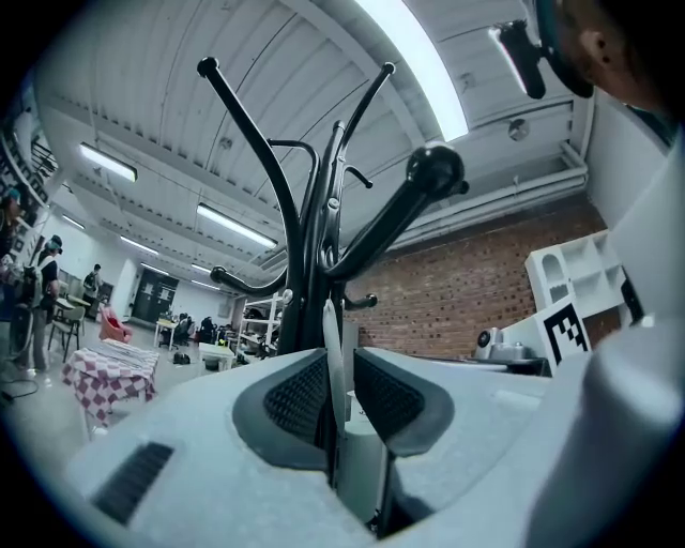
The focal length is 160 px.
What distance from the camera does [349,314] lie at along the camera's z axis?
96.40 inches

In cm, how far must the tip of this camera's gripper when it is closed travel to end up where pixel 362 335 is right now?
225.0

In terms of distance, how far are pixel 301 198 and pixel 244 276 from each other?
12.930 ft

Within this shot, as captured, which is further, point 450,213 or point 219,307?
point 219,307

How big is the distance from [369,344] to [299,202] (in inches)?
83.78

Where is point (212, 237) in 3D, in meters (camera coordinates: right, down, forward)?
(-2.751, -0.705, 2.877)

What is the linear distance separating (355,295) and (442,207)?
5.625 ft

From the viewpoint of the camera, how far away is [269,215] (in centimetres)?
207.9

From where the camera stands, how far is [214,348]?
91.52 inches

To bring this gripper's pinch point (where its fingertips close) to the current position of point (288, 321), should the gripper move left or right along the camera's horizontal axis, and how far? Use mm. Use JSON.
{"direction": "left", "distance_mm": 47}

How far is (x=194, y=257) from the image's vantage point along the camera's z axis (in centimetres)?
369.9

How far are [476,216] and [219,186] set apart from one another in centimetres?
306.7

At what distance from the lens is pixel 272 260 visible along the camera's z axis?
321.6cm

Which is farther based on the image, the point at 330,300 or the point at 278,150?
the point at 278,150

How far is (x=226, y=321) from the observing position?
16.392ft

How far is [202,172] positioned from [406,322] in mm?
3091

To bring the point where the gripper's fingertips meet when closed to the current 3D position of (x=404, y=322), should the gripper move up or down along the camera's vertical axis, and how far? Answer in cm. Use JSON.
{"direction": "down", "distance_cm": 59.1}

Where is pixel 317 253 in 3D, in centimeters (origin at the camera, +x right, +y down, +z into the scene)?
(-2.1, -1.5, 13.6)

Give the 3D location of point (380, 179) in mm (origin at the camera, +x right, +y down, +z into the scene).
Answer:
(431, -1014, 1639)

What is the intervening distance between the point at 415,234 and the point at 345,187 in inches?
40.35

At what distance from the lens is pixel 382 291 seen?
7.238 ft

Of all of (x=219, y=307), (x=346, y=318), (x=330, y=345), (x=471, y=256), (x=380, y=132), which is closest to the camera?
(x=330, y=345)

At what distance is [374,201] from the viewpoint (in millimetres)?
1959

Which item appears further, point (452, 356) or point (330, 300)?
point (452, 356)

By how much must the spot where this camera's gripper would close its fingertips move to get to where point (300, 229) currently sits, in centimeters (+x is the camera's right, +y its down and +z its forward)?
(-4.4, -8.9, 2.6)

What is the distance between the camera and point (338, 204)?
0.546 feet

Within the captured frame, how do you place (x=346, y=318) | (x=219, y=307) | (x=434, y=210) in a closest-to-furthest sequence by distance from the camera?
(x=434, y=210), (x=346, y=318), (x=219, y=307)
